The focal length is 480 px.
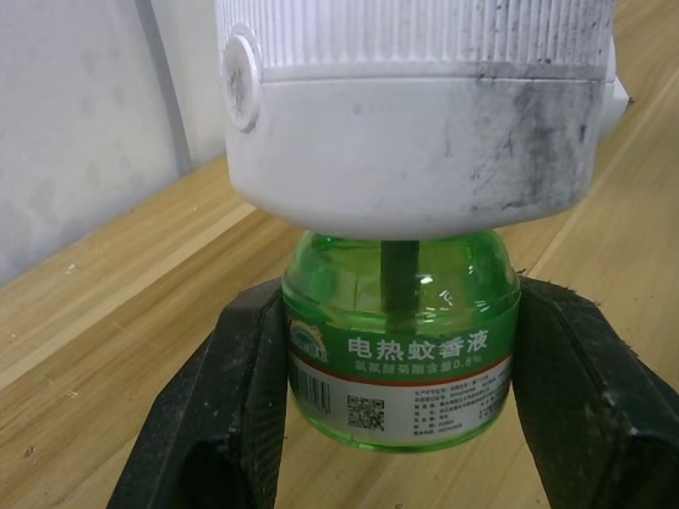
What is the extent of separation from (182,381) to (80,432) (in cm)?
17.8

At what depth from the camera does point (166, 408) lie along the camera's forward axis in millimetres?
62

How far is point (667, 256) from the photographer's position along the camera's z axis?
0.265 metres

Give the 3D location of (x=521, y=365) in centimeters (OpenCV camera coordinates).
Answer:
(3.2, 1.9, 8.3)

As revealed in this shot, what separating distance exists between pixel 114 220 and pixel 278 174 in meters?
0.282

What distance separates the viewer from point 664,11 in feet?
1.682

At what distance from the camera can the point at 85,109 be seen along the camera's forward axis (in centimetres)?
26.2

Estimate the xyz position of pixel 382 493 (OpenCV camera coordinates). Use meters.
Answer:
(0.016, 0.092, 0.185)

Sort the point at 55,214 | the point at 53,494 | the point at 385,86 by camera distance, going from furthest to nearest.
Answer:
the point at 55,214 > the point at 53,494 > the point at 385,86

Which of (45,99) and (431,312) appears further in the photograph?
(45,99)

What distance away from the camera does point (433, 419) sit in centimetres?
7.4

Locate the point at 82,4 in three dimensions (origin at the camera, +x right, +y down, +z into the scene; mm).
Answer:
(-126, -123, 239)

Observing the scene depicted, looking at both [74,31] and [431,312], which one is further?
[74,31]

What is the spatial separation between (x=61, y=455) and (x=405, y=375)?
0.628 feet

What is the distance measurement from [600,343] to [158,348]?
21.4 cm

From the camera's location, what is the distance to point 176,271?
275 millimetres

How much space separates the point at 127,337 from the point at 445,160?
227mm

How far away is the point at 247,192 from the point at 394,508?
0.158 meters

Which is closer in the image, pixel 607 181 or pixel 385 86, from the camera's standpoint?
pixel 385 86

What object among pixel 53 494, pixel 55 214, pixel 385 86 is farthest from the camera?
pixel 55 214

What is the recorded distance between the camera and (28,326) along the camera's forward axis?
0.252 meters

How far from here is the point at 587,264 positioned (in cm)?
26.1

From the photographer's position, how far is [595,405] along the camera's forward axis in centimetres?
5.9
